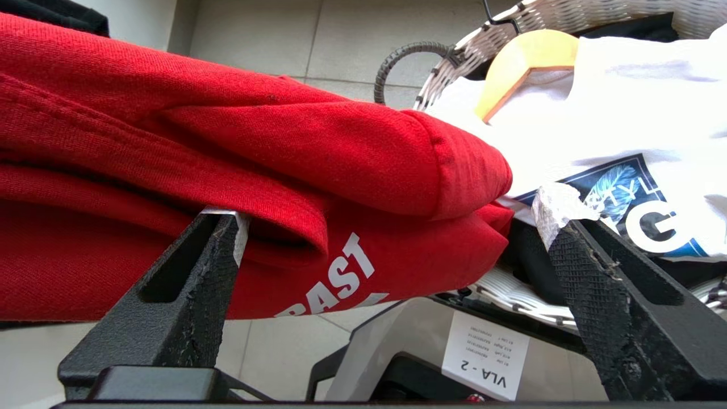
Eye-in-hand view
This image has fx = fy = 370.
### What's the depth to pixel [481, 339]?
49.3 cm

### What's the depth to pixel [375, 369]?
57.9 cm

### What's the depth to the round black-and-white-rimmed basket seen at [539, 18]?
41.1 cm

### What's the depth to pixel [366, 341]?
59.8 cm

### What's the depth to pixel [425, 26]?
83.9 cm

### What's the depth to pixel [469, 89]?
43.3 cm

